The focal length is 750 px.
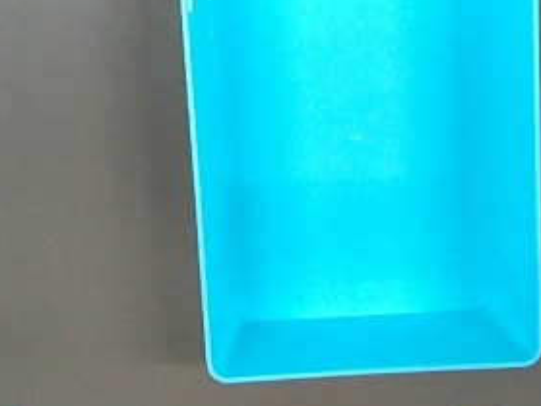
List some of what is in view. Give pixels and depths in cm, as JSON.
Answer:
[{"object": "bin", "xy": [369, 337], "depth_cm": 58.9}]

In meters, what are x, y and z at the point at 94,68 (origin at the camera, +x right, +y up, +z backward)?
(-0.143, 0.109, -0.610)

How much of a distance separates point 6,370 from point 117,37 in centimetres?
29.9

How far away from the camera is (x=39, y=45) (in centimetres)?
60.8

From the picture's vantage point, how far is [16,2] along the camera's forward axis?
0.602 meters

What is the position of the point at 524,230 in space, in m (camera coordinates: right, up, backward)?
(0.175, -0.018, -0.512)

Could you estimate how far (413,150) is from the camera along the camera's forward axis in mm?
606

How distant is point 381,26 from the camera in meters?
0.591

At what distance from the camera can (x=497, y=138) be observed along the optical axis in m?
0.553

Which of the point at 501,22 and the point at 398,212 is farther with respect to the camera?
the point at 398,212

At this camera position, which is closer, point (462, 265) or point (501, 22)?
point (501, 22)

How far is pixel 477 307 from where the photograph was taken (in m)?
0.616

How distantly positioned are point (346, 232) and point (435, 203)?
0.077m

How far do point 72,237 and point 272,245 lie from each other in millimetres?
167

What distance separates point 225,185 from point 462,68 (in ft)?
0.694

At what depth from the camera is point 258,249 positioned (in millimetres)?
625

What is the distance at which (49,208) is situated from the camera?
0.631 m
